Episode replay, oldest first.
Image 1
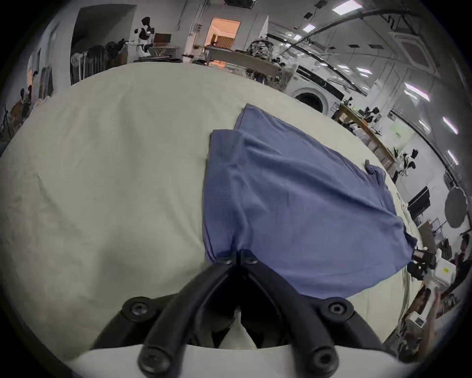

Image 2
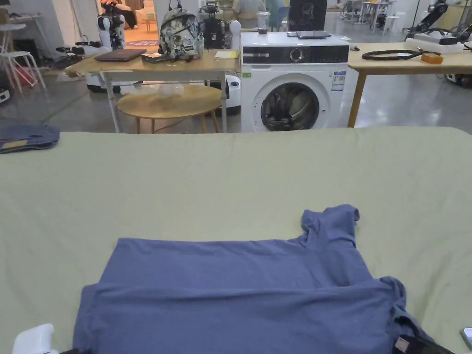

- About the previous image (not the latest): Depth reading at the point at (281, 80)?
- Approx. 112.2 cm.
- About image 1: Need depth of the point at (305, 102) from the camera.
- Approx. 114.1 cm.
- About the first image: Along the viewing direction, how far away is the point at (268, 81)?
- Approx. 131.0 cm.
